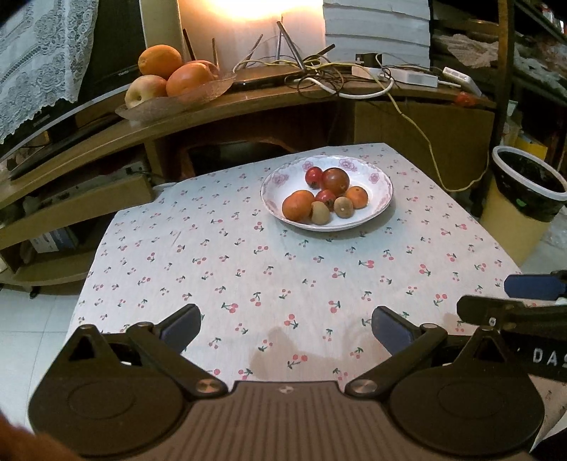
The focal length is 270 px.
how far is the spot at <110, 265> from the spot at <117, 240> in real life
around 5.5 cm
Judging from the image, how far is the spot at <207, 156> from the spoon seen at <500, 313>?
no spoon visible
I want to know how far the spot at <164, 106> is from the cherry-print cloth seen at <269, 262>.
around 31.5 cm
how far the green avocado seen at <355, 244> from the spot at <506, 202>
not in frame
